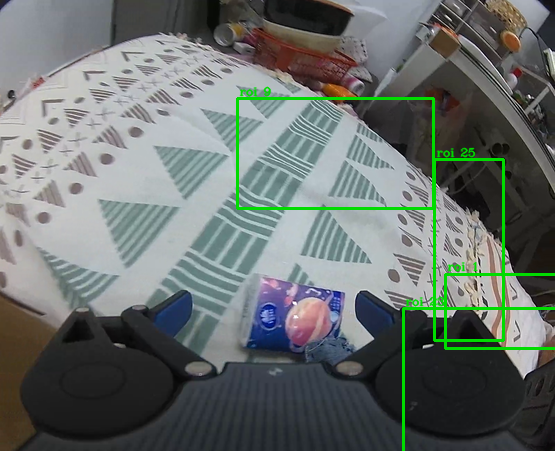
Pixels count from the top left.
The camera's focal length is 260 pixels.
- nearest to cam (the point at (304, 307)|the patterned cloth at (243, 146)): The point at (304, 307).
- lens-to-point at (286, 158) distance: 283mm.
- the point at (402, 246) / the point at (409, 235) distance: 30mm.
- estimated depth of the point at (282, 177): 266mm.
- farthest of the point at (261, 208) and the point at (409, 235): The point at (409, 235).
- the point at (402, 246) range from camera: 267mm.
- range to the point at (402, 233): 274mm.
